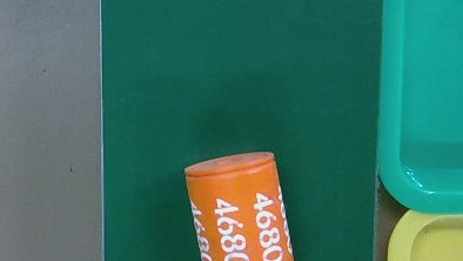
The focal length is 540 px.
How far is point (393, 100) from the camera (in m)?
0.330
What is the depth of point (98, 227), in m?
0.366
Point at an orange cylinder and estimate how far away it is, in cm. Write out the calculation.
Position in the image: (234, 189)
Opposite edges: (200, 252), (288, 235)
Span in the image = sqrt((288 - 200)**2 + (252 - 235)**2) = 90 px
Physical span ~ 4.5 cm
Depth = focal length * physical span / span in the image = 540 * 4.5 / 90 = 27.0 cm
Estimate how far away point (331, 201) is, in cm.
29.2
